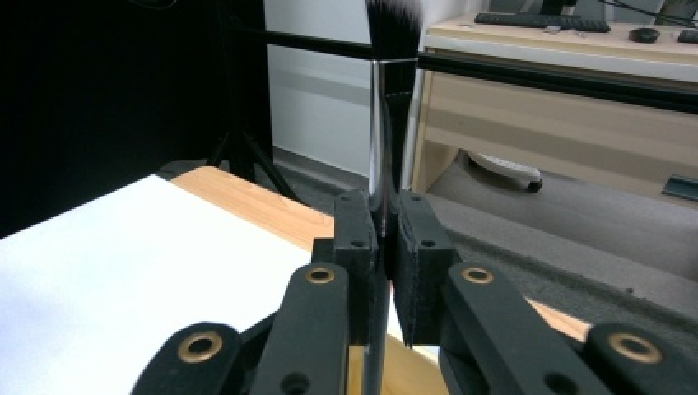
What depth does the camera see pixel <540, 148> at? About 1218 mm
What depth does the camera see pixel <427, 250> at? About 76 mm
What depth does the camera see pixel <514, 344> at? About 53 mm
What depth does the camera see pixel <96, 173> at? About 1245 mm
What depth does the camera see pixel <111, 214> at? About 488 mm
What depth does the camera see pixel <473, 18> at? About 1394 mm
